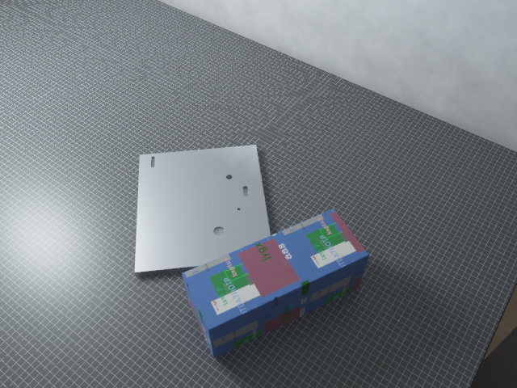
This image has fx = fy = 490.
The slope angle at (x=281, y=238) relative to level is 0°.
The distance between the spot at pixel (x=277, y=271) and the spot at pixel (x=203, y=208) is 18.6 centimeters.
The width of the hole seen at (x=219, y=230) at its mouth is 1.5 centimeters.
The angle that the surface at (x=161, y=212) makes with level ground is 0°.
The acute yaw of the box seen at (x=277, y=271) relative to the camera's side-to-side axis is 27°.
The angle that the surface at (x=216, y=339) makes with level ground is 90°.
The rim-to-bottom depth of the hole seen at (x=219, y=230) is 0.4 centimeters.
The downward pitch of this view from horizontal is 51°.
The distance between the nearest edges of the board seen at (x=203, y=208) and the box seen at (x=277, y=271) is 0.7 centimeters.
